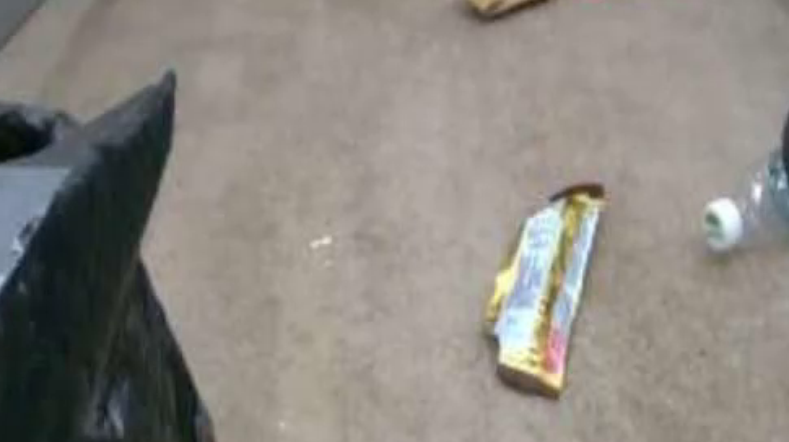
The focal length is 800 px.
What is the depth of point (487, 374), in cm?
63.5
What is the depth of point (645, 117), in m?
0.897
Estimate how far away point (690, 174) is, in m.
0.816
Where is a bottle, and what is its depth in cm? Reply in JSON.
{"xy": [760, 218], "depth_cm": 72.1}
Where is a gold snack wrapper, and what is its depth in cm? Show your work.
Pixel: (532, 307)
Endpoints: (516, 387), (560, 194)
Size in pixels = sqrt((560 - 516)^2 + (387 - 194)^2) = 198 px
True size ≈ 17.6 cm
Depth = focal length * true size / size in pixels = 800 * 17.6 / 198 = 71.1 cm
